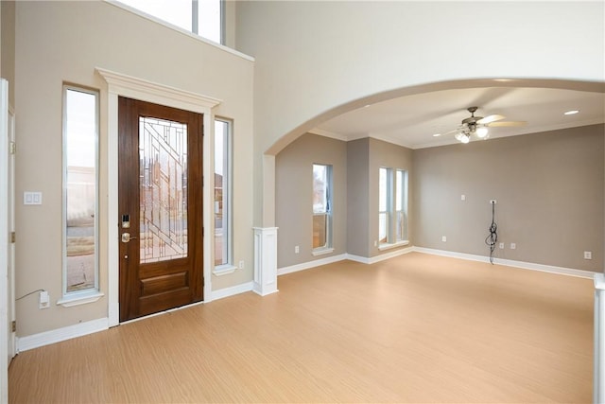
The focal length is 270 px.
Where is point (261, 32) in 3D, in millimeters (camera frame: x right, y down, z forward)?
(-577, -2376, 3791)

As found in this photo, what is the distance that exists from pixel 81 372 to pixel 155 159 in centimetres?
205

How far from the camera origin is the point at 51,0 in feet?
8.07

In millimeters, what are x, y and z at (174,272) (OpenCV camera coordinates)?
(-1528, 846, 3221)

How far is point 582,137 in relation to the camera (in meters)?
4.75

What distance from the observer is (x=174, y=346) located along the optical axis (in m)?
2.46

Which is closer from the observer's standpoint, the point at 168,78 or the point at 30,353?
the point at 30,353

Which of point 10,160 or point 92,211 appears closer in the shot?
point 10,160

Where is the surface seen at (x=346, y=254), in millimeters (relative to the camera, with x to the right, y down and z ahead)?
(986, 1167, 6059)

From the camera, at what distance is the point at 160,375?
208 centimetres

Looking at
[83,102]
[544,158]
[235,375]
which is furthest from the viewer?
[544,158]

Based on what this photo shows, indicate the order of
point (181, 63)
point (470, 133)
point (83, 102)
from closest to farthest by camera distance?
1. point (83, 102)
2. point (181, 63)
3. point (470, 133)

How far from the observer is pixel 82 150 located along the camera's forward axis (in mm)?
2713

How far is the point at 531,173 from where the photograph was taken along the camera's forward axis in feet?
17.3

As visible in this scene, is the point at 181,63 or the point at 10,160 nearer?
the point at 10,160

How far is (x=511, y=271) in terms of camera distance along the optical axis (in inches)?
204

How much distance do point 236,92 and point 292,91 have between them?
0.88m

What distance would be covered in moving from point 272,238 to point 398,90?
2489mm

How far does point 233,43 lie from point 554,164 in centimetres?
606

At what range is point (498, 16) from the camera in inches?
76.0

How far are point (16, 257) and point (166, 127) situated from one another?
182 cm

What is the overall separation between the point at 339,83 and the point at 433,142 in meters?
4.50

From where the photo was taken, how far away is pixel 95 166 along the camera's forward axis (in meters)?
2.76
